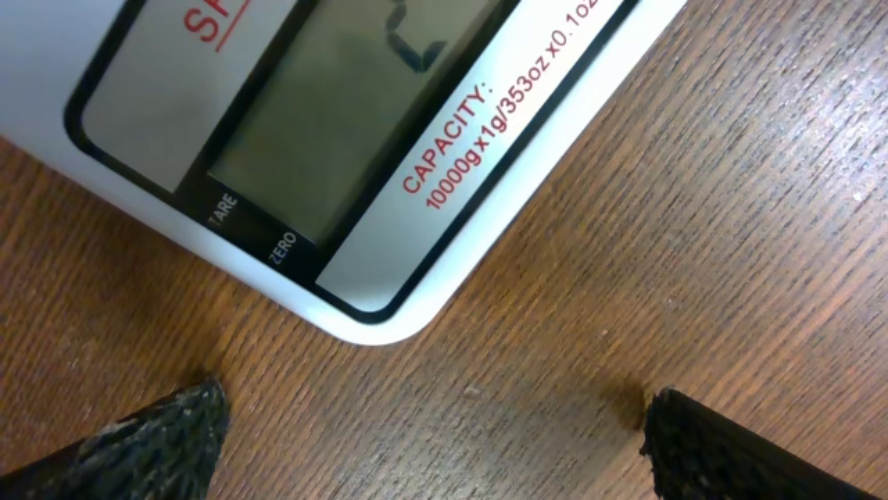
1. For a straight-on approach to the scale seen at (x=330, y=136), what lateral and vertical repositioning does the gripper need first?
1.6 cm left, then 5.8 cm up.
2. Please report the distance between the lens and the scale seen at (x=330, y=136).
6.8 cm.
